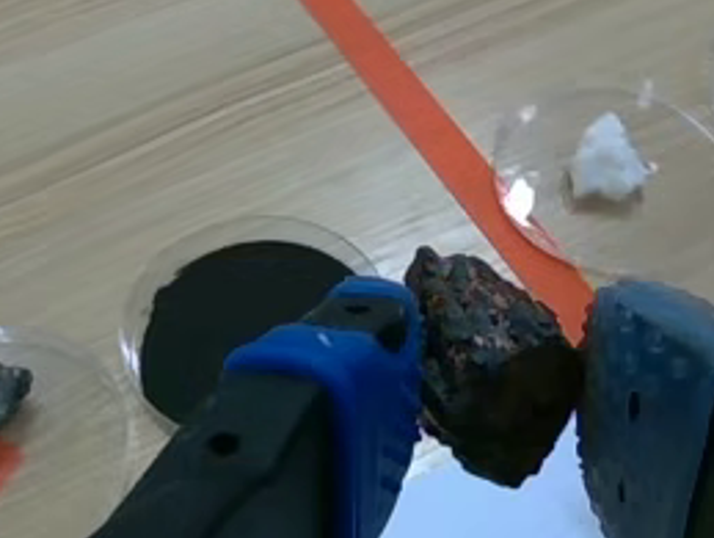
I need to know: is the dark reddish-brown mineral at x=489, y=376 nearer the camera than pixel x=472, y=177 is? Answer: Yes
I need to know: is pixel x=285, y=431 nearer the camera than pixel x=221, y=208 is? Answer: Yes
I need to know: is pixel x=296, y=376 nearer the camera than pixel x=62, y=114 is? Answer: Yes
